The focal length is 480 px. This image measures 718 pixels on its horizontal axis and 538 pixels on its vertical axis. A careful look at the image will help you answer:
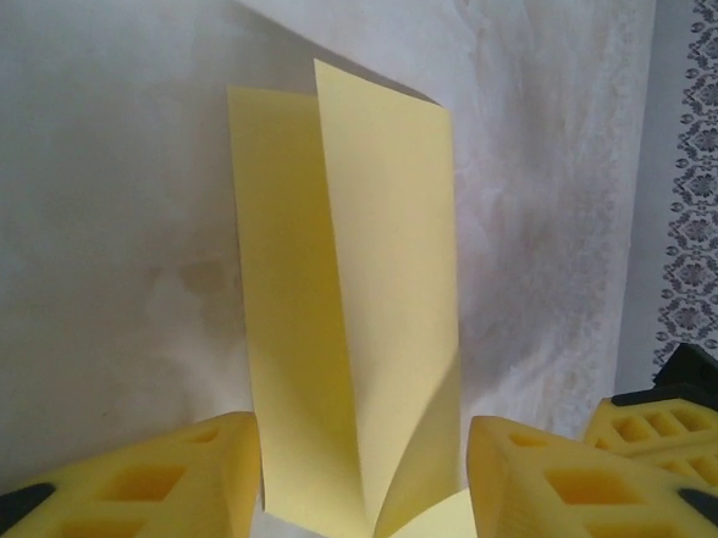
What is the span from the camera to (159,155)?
0.085m

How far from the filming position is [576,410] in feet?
1.414

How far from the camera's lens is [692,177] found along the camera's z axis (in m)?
0.635

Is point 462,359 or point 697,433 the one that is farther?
point 462,359

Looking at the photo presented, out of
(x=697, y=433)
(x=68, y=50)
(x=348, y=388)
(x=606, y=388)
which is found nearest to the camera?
(x=68, y=50)

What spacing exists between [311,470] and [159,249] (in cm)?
5.8

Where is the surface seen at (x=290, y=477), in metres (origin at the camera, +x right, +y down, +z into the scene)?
(-0.016, 0.048, 0.109)

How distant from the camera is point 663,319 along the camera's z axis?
65.7 centimetres

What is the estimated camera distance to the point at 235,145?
9.7cm

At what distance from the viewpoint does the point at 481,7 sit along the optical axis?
18.5 cm

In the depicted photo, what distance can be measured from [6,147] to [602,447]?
184 millimetres

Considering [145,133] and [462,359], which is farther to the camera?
[462,359]

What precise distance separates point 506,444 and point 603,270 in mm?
446

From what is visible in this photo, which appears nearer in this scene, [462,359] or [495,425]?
[495,425]

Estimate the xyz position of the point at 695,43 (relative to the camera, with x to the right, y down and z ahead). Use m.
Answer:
(0.449, -0.301, 0.630)

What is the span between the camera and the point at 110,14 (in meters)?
0.075

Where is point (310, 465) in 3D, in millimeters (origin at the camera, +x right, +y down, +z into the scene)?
(-11, 43, 106)

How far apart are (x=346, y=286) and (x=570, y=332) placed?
329mm

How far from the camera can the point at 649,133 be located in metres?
0.660

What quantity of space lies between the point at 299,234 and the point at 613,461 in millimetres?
66

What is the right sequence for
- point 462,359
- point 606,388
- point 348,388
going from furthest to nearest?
point 606,388 > point 462,359 > point 348,388

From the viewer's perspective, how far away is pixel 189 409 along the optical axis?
0.314 ft
